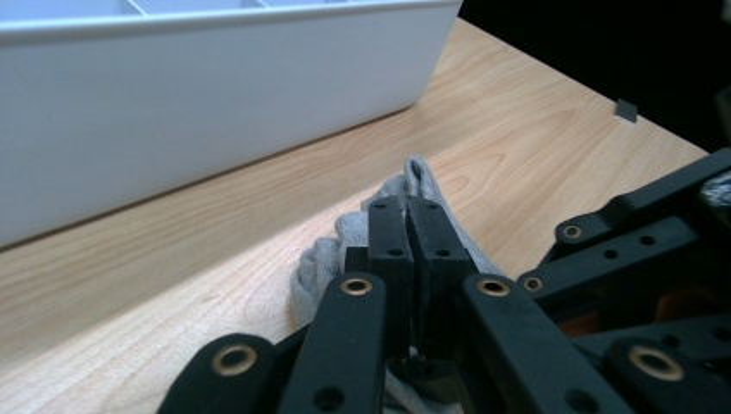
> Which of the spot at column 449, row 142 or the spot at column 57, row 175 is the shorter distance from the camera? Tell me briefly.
The spot at column 57, row 175 is nearer.
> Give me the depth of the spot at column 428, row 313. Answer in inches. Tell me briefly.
It's 2.9 in away.
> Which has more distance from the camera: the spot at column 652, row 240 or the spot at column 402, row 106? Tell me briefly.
The spot at column 402, row 106 is farther.
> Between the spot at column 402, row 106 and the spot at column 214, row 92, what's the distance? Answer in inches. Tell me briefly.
Straight line: 5.6 in.
